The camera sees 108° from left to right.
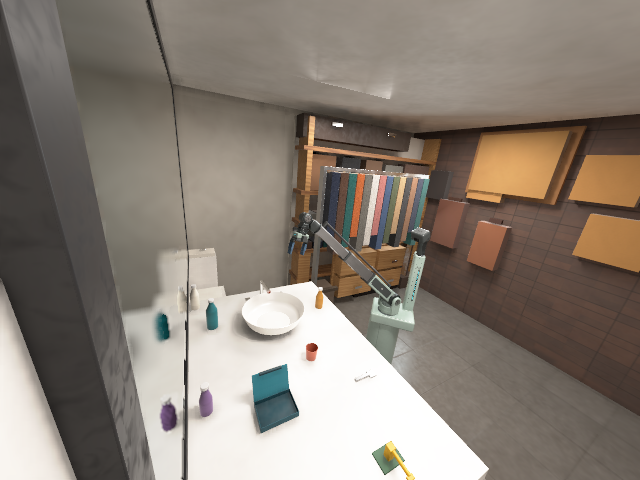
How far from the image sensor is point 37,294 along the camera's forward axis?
0.546ft

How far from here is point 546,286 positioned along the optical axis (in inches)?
107.84

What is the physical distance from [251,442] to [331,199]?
2122mm

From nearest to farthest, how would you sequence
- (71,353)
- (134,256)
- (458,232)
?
1. (71,353)
2. (134,256)
3. (458,232)

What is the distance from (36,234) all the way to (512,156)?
379.4 centimetres

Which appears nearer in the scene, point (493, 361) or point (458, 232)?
point (493, 361)

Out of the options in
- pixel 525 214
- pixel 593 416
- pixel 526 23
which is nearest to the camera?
pixel 526 23

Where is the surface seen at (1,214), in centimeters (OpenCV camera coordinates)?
(-20.0, -1.6, 14.6)

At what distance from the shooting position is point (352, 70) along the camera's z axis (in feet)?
5.621

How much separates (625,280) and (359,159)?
2974 millimetres

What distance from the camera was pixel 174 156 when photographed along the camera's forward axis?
1.506 m

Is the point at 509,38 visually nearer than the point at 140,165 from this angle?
No

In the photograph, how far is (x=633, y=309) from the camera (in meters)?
2.198

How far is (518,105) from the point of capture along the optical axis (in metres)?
2.162

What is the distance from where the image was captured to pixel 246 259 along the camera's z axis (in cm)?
346.4

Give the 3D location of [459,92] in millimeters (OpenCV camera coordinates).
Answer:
(1176, -1243, 1965)

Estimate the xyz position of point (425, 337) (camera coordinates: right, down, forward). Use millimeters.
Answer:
(1364, 1261, 3015)

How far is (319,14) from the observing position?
110.6 cm

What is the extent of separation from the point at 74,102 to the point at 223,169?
303.6 centimetres

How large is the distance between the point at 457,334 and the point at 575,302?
1.253 m

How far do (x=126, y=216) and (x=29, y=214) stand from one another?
8.42 inches

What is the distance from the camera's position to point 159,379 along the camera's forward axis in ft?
1.578
